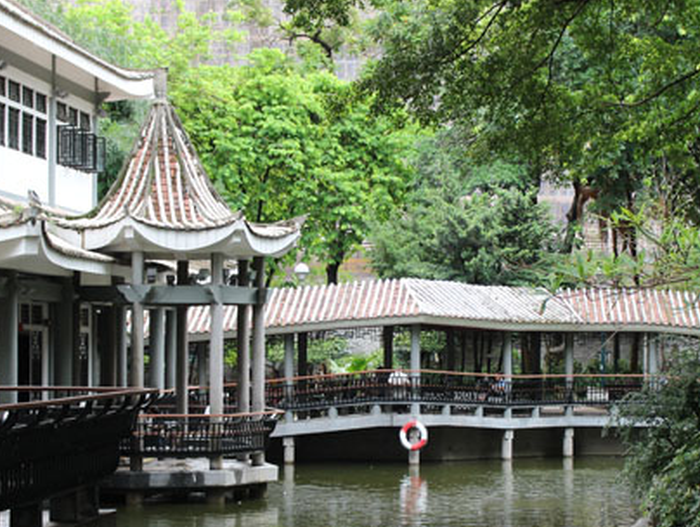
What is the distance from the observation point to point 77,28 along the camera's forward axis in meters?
36.0

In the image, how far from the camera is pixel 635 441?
16.9 meters

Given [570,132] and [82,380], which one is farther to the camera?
[82,380]

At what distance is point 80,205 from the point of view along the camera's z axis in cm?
2722

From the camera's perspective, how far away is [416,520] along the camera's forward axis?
852 inches

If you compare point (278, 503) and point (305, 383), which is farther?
point (305, 383)

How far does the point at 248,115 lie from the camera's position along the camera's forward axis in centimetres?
3903

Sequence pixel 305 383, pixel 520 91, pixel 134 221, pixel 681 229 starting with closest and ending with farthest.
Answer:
1. pixel 681 229
2. pixel 520 91
3. pixel 134 221
4. pixel 305 383

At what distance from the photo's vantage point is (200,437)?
2376cm

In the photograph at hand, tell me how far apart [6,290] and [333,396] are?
11.6 meters

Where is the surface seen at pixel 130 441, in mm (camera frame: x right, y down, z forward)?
(-3591, 2918, 23059)

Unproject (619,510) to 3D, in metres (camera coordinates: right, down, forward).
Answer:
(4.51, 4.13, 23.01)

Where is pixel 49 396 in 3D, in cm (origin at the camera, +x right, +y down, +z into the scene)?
(-418, 185, 1968)

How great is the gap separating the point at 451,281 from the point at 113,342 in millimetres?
10847

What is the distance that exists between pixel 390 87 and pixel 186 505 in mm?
10285

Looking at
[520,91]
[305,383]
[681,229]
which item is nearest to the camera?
[681,229]

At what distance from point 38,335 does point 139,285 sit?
2605 mm

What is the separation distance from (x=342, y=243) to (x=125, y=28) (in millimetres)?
8728

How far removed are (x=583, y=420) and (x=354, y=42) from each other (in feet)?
52.5

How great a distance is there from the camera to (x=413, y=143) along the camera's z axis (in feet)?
137

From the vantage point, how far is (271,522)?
21.3m

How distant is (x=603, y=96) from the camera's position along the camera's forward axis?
16.4 m

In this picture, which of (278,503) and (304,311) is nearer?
(278,503)
